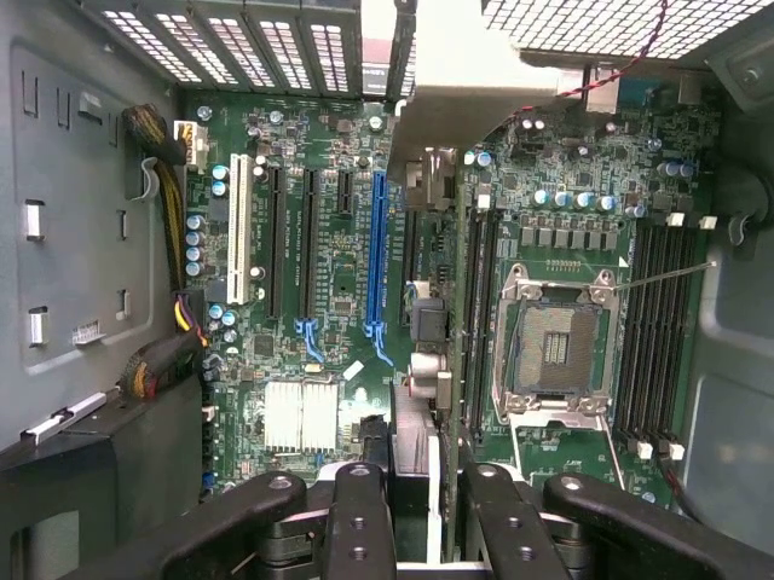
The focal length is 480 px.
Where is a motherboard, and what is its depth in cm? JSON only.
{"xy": [327, 274], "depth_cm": 28.9}
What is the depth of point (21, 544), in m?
0.163
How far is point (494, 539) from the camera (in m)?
0.080
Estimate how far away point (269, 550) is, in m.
0.094
